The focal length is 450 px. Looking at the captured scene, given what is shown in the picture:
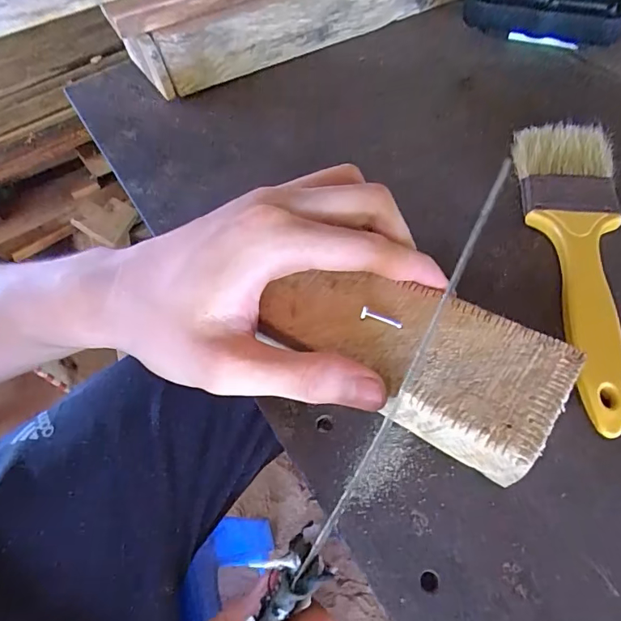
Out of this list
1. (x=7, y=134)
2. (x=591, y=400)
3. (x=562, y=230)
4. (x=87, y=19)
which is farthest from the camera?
(x=7, y=134)

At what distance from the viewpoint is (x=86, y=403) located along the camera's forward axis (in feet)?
1.236

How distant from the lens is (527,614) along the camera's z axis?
0.496 feet

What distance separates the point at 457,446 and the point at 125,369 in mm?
313

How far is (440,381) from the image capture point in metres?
0.169

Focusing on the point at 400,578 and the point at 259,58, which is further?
the point at 259,58

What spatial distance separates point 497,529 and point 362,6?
1.206 ft

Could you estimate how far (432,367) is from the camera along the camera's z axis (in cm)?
17.2

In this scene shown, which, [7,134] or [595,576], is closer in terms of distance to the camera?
[595,576]

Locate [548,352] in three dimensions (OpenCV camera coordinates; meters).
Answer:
(0.091, 0.016, 0.172)

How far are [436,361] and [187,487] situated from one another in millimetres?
273

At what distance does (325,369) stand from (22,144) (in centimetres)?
116.2

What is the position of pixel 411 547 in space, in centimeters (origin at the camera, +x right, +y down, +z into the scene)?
(3.8, 8.9, 16.5)

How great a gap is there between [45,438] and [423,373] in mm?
325

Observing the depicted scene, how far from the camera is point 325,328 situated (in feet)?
0.612

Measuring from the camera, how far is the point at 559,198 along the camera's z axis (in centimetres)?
23.7

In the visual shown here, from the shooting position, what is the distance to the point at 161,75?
32.7 cm

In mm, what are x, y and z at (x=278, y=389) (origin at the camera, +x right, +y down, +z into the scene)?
(-12, 30, 169)

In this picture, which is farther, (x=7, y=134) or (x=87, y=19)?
(x=7, y=134)

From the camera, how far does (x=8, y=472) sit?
343 millimetres

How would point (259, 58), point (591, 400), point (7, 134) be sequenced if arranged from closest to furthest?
1. point (591, 400)
2. point (259, 58)
3. point (7, 134)

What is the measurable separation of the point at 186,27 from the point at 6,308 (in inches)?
9.09

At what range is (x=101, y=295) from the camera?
0.630ft
